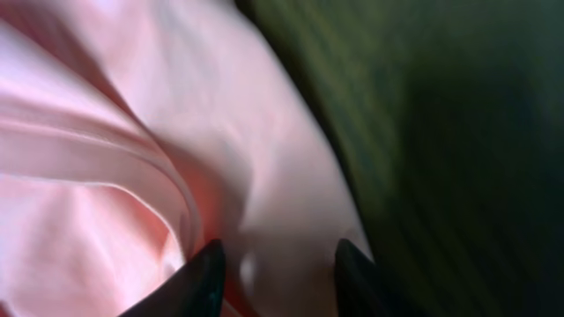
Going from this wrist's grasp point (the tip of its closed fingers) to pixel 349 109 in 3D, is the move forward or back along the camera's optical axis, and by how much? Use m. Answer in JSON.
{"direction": "forward", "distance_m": 0.023}

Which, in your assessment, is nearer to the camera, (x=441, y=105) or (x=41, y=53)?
(x=41, y=53)

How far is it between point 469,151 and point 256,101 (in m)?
0.089

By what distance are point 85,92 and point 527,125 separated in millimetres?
170

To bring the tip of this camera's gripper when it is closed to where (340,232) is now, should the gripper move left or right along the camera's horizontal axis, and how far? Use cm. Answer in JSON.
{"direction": "right", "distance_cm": 2.2}

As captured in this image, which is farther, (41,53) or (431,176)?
(431,176)

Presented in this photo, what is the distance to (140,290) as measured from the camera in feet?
0.327

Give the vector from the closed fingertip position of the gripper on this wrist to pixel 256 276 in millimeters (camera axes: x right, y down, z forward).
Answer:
(-8, 7, 5)

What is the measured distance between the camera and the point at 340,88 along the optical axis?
0.390ft

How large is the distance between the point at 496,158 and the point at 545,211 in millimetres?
28

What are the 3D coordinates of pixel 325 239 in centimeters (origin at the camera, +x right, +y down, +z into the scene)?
(1.6, 2.9, 10.2)

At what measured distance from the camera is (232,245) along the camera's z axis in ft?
0.332

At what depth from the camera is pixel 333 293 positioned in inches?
4.02

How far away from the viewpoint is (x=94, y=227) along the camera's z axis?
0.099 metres

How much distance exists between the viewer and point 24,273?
0.323ft

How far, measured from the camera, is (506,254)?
0.371 ft

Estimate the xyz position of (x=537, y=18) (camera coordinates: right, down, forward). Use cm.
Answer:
(11.1, -6.0, 12.3)

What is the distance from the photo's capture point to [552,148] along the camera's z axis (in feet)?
0.385

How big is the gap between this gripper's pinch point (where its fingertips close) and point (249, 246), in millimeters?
12

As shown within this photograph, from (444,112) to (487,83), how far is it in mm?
23

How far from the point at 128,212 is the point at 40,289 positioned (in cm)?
4.1

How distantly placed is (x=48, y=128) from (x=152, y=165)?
0.118ft

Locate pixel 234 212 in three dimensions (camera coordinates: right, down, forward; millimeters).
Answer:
(-16, 19, 101)

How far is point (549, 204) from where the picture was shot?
0.378ft
